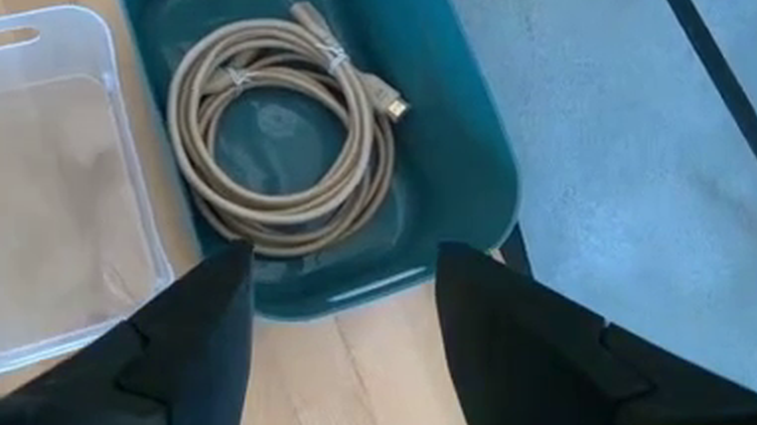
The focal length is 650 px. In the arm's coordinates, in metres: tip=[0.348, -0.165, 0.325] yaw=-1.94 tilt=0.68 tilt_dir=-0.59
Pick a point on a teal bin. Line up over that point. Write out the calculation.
Teal bin: at (440, 157)
Going straight down, the gripper lands at: (218, 335)
Offset right in the image ≈ 0.141 m
Offset up in the image ≈ 0.113 m
Image right, in the arm's axes = (cos(yaw), sin(yaw)) = (cos(-1.94), sin(-1.94)) = (-0.361, -0.933)
Image up, in the arm's axes = (-sin(yaw), cos(yaw)) = (0.933, -0.361)
Move = offset right * image right + offset up * image up = 0.141 * (-0.361, -0.933) + 0.113 * (0.933, -0.361) = (0.055, -0.172) m
New position = tip + move = (0.348, -0.165) + (0.055, -0.172) = (0.403, -0.337) m
Length of the move = sqrt(0.055^2 + (-0.172)^2) = 0.181 m
Lined up before moving (within 0.02 m)? 0.181 >= 0.02, so no
